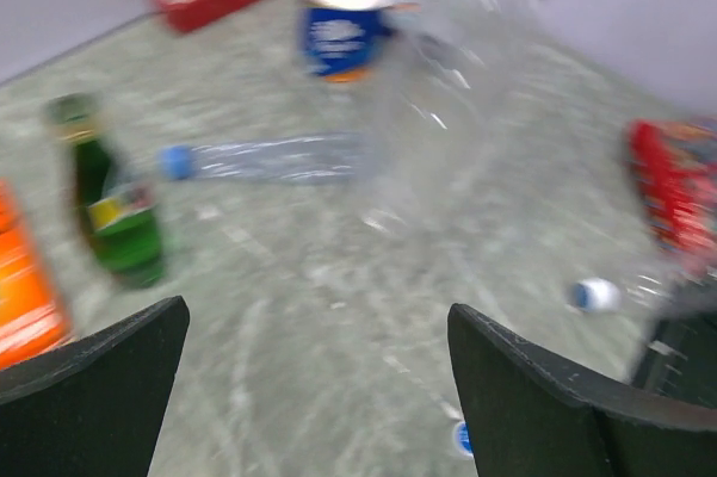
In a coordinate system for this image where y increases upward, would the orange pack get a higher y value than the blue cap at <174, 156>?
No
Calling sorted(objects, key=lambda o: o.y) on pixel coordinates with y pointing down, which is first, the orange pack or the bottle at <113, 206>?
The bottle
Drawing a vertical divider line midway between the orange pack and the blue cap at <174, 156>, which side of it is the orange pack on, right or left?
Left
